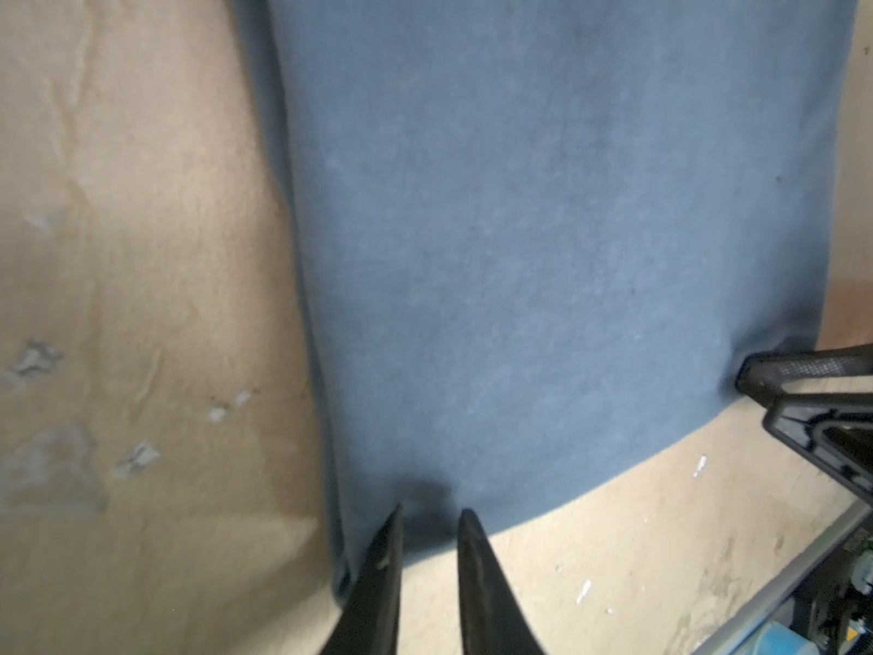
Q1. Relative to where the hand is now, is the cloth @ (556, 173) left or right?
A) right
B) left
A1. A)

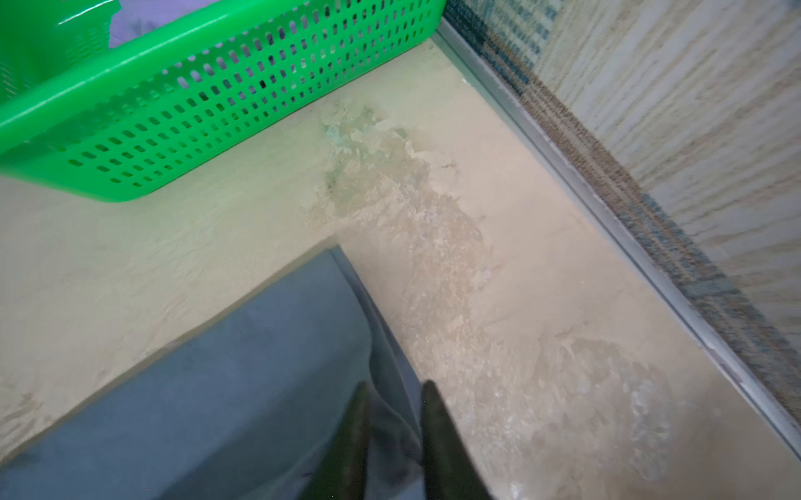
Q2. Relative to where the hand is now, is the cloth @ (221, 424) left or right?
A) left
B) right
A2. A)

